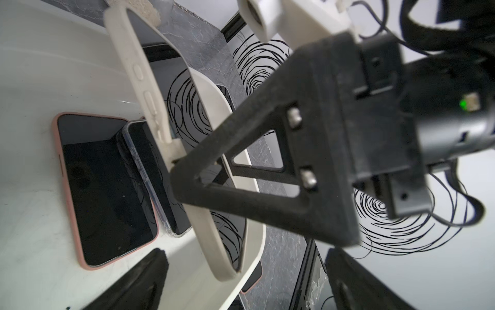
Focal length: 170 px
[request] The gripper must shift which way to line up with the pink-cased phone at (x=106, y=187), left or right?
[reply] Left.
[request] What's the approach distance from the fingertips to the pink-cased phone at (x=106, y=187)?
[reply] 9 centimetres.
